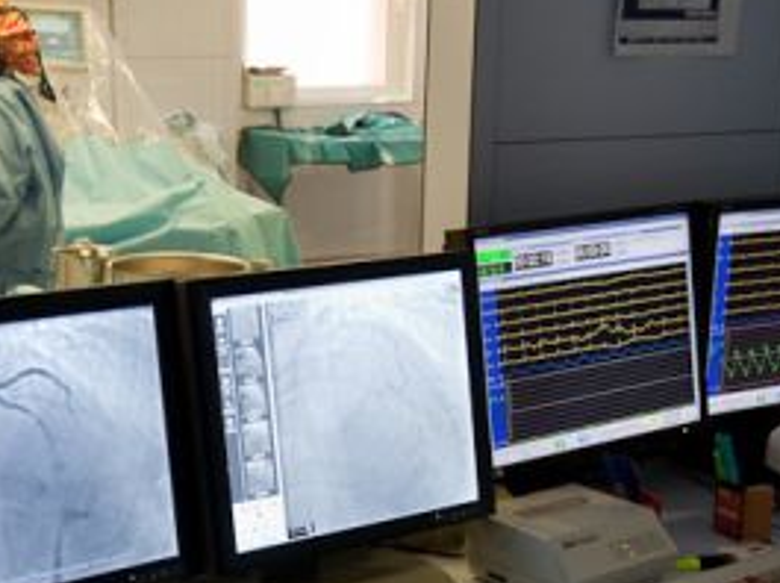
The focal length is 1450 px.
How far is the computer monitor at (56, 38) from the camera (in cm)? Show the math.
Opposite edges: (56, 6), (56, 69)
Physical span ~ 19.0 cm
Apparent span = 69 - 6 = 63 px
Distance = focal length * physical span / apparent span = 1450 * 19.0 / 63 = 437.3 cm
